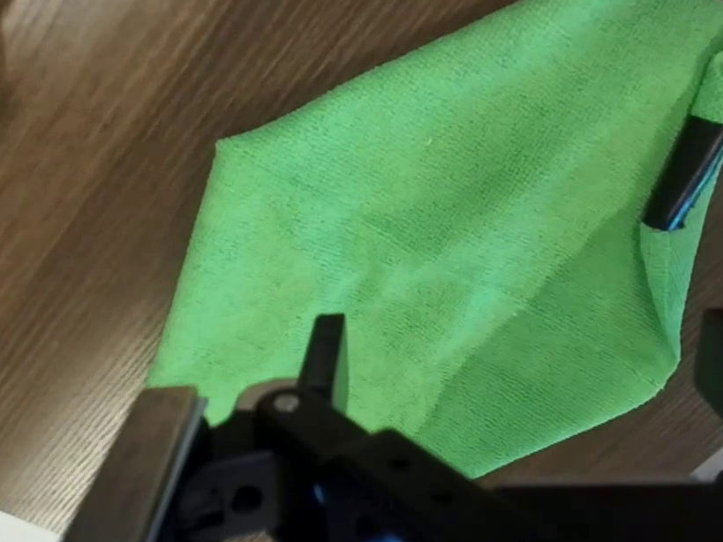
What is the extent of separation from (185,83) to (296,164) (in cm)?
5.2

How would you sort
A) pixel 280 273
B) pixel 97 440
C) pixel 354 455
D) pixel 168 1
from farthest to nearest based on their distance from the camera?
pixel 97 440 → pixel 280 273 → pixel 168 1 → pixel 354 455

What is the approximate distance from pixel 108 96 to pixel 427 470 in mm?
224

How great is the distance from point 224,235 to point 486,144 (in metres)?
0.116

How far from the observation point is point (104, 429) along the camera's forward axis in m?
0.337

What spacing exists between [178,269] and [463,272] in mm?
128

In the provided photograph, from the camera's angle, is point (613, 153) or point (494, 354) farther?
point (494, 354)

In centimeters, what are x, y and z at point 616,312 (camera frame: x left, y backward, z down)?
(-12.2, -30.1, 2.0)

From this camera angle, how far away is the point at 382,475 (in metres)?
0.088

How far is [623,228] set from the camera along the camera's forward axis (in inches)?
11.22

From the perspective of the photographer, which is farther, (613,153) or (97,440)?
(97,440)

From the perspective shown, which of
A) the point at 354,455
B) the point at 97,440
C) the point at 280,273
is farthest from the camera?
the point at 97,440

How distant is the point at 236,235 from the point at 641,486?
0.213 metres

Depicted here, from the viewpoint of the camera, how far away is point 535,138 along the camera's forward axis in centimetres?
26.7

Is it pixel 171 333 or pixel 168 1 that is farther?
pixel 171 333

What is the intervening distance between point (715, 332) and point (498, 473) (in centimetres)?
22.6

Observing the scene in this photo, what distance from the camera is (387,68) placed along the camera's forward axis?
253mm

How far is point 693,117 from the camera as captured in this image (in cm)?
25.4

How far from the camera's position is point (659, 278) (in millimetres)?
283

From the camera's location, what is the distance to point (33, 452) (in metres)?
0.343

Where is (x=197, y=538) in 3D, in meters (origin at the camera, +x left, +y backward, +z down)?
(0.027, -0.113, 0.045)

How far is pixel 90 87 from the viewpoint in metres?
0.260

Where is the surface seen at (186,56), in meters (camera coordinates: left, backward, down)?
(0.066, -0.254, -0.082)
